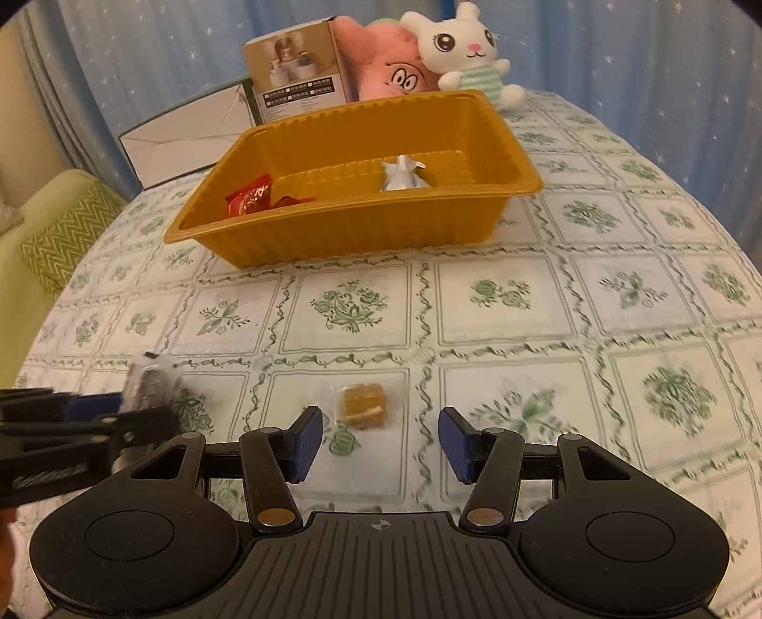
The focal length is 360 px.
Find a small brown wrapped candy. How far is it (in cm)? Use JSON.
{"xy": [364, 404], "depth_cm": 17.5}
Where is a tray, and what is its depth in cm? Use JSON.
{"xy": [361, 228], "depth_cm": 23.5}
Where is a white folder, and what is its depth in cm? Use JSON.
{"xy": [186, 133], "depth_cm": 44.7}
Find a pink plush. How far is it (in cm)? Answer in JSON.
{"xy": [386, 62], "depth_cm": 40.0}
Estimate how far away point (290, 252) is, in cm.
26.4
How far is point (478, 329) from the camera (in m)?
0.202
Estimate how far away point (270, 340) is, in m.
0.227
